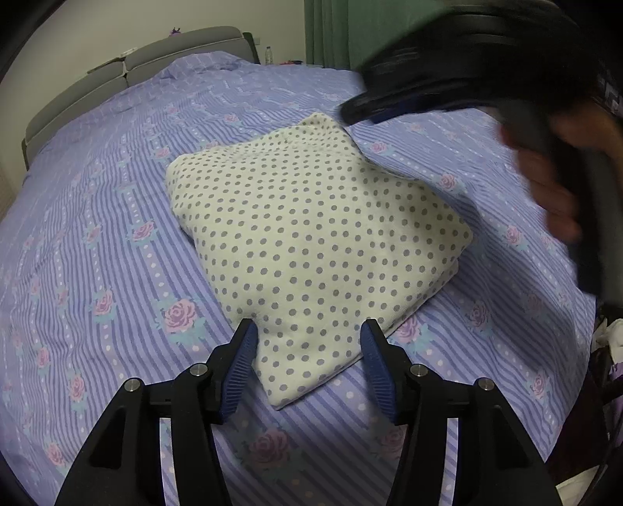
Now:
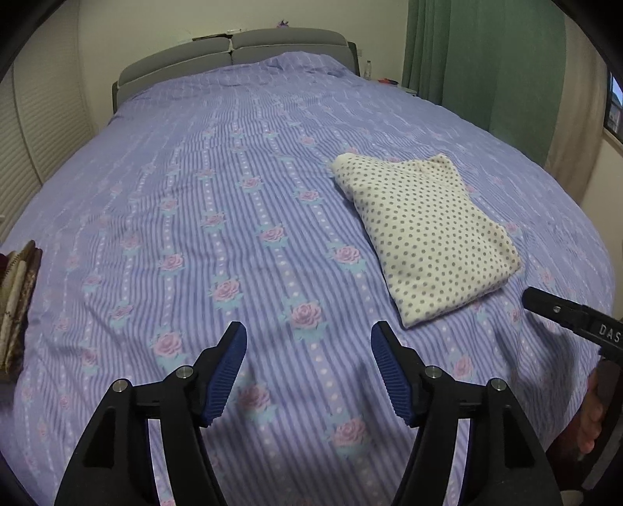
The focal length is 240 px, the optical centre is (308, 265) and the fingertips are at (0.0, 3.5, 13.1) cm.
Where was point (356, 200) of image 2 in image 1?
[182, 227]
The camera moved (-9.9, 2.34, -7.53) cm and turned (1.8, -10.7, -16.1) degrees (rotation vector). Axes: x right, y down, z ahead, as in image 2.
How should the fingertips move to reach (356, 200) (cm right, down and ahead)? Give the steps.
Same point in image 1: (182, 227)
Lens distortion: too large to triangulate
Depth ≈ 23.6 cm
Right of the camera ≈ 5.0 cm
Down from the camera ≈ -6.6 cm
From the fingertips = (right, down, depth) − fingertips = (5.0, -6.6, 23.6) − (0.0, 3.5, 13.1) = (5.0, -10.1, 10.5) cm
Between the fingers? no
